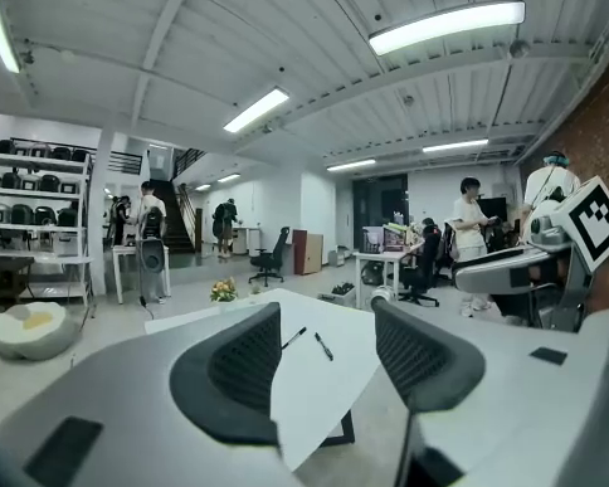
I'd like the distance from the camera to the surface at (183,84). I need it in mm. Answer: 1662 millimetres
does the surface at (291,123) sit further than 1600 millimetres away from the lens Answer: yes
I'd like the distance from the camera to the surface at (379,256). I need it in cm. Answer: 212.2 centimetres
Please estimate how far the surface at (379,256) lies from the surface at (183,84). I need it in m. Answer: 3.190 metres
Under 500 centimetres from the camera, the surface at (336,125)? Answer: yes
